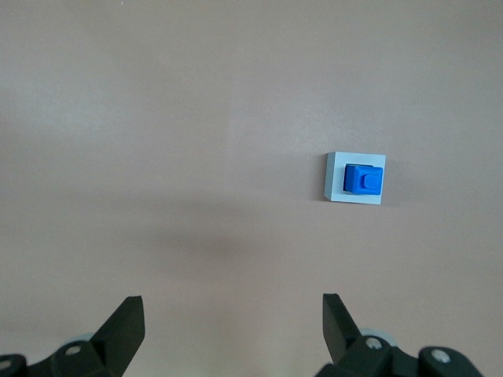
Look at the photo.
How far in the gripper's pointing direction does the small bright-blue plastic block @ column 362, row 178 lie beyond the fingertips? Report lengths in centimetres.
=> 36.8
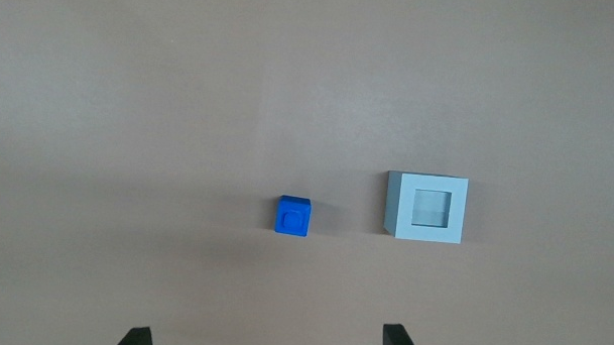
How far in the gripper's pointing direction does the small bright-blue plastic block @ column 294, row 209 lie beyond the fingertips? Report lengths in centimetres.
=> 38.8
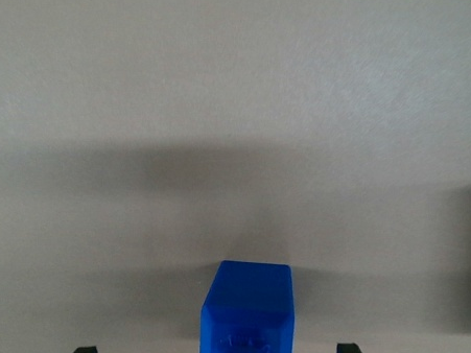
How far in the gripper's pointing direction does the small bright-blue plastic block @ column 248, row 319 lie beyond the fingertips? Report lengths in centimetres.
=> 3.3
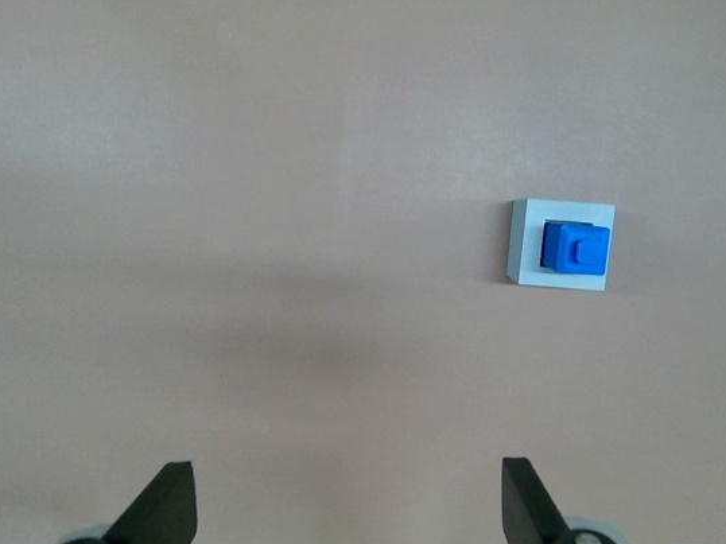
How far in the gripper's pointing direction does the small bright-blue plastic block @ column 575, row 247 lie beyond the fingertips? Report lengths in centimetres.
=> 36.2
